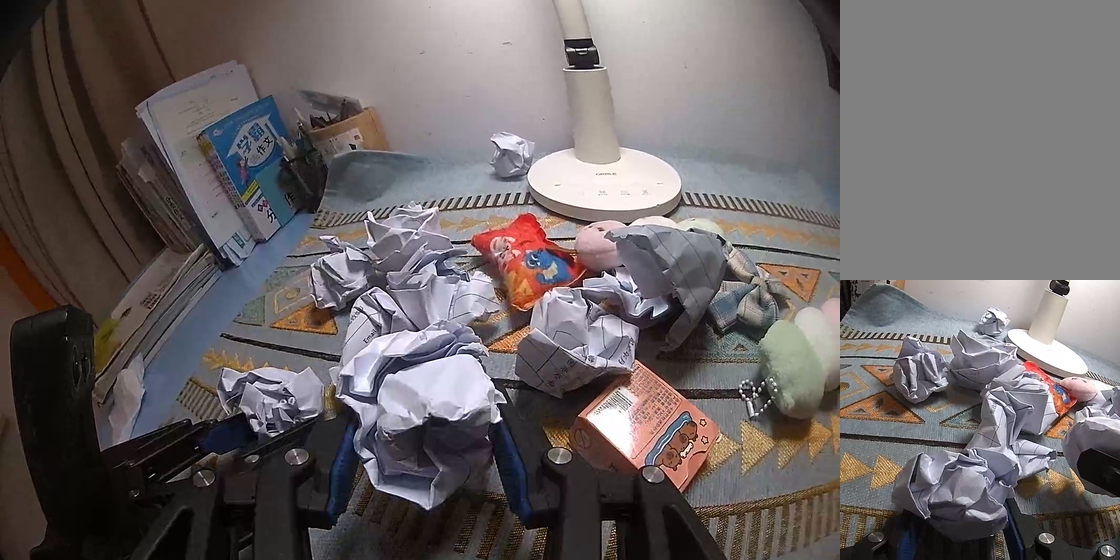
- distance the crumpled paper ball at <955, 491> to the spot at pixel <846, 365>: 20.5 centimetres
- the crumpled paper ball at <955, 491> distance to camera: 8.5 centimetres
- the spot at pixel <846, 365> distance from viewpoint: 20.2 centimetres
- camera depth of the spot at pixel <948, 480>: 8.7 centimetres
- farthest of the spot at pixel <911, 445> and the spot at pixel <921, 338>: The spot at pixel <921, 338>
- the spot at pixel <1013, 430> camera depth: 15.2 centimetres
